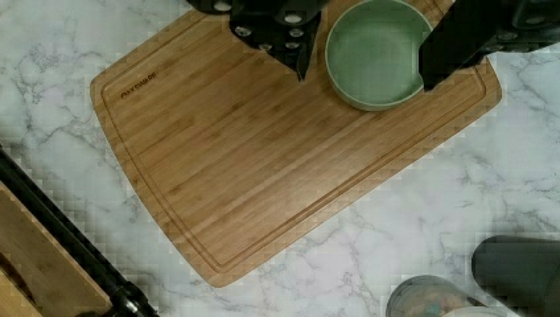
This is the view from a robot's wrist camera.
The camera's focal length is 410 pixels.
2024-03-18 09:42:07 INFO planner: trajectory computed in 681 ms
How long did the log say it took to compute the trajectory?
The log says it took 681 ms.
Distance between the cutting board at pixel (264, 152) and the surface at (336, 235) please
A rough figure will do. Answer in a sentence.
I'd say 13 centimetres.
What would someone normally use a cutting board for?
It gives you a surface for chopping and slicing food.
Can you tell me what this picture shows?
A robot gripper reaches over a round bowl on a wooden board, which lies on a marble-patterned surface with a few other items around the edges.
Please report the distance between the lens and the green bowl at pixel (377, 53). A rough figure will do. Tell me briefly.
47 centimetres.
Give me the direct distance from the green bowl at pixel (377, 53) to the surface at (329, 120). A rough figure will do. Answer in a sentence.
I get 9 centimetres.
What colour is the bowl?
Muted green
